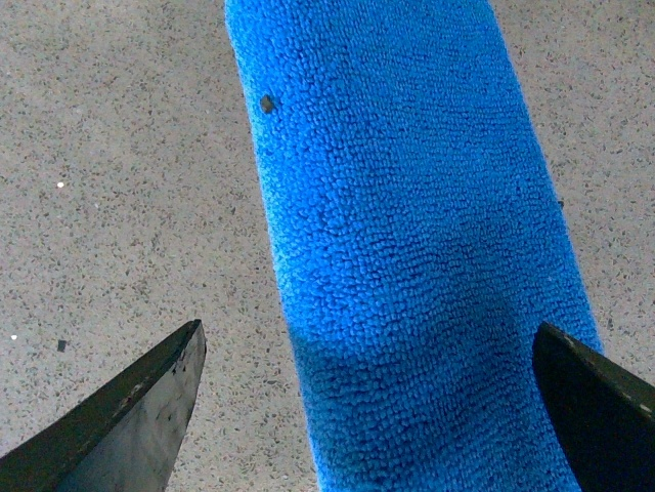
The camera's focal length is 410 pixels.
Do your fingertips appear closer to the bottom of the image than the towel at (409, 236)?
Yes.

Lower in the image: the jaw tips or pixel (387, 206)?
The jaw tips are lower in the image.

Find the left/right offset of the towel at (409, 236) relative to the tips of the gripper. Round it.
It's 0.01 metres to the right.

